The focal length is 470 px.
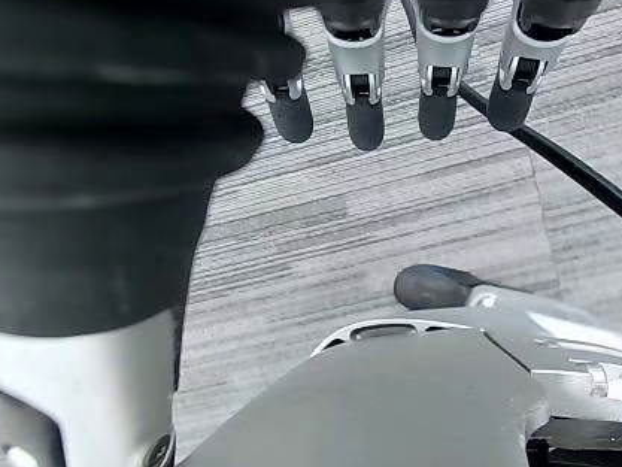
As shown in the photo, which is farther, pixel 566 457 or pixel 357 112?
pixel 357 112

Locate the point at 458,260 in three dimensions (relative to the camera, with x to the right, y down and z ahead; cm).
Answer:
(17.6, 3.2, 54.4)

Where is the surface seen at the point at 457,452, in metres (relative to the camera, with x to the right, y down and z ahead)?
(0.032, 0.048, 0.099)

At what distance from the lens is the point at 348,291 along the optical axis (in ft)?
1.858

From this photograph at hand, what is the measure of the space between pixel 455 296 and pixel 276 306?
8.55 inches

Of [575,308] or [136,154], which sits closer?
[136,154]

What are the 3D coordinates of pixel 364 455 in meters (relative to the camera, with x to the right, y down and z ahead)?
(0.011, 0.047, 0.099)

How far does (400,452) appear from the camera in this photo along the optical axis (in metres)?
0.099

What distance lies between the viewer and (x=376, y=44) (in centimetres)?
14.3

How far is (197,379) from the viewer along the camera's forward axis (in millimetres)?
603

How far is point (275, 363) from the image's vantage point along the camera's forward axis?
1.913 feet

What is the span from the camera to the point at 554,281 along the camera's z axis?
0.524 meters

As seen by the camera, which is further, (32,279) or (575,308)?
(575,308)

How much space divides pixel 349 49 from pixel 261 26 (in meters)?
0.085

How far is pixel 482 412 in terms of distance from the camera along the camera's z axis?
0.113 meters

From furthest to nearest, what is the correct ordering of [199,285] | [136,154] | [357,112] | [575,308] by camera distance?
1. [199,285]
2. [575,308]
3. [357,112]
4. [136,154]

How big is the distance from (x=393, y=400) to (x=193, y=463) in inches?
1.92

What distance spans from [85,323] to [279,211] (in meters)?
0.522

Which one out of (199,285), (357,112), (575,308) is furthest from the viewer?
(199,285)

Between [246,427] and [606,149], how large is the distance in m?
0.536

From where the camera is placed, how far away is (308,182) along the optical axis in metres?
0.578

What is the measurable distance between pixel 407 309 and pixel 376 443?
463 millimetres

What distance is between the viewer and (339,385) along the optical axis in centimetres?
12.5
